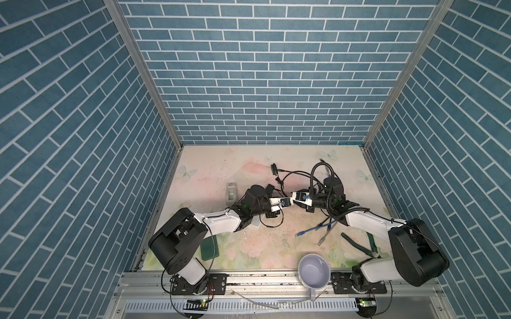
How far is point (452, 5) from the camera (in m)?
0.708
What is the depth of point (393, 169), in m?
1.021
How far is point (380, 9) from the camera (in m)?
0.738
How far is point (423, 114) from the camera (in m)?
0.830
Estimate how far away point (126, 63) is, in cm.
81.3
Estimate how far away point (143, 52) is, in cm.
85.4
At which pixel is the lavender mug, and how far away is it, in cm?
(314, 270), 78.1 cm
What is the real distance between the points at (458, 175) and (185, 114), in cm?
123.3
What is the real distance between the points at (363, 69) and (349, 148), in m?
0.487
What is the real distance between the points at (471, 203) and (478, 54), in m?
0.471
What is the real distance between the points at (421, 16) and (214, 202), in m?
1.180
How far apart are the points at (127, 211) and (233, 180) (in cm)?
48.7
